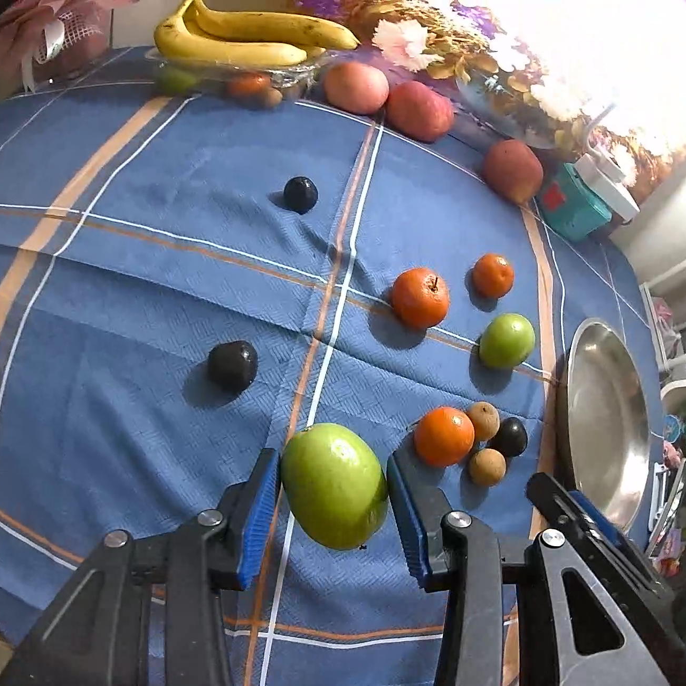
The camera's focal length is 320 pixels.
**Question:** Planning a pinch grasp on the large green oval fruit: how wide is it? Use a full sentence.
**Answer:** The large green oval fruit is approximately 3.6 centimeters in width.

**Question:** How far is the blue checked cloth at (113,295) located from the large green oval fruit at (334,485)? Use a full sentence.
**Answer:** A string stretched from the blue checked cloth to the large green oval fruit would measure 16.8 centimeters.

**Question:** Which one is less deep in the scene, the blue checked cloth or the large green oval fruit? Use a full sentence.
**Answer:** Of the blue checked cloth and the large green oval fruit, the shallower in depth is the large green oval fruit.

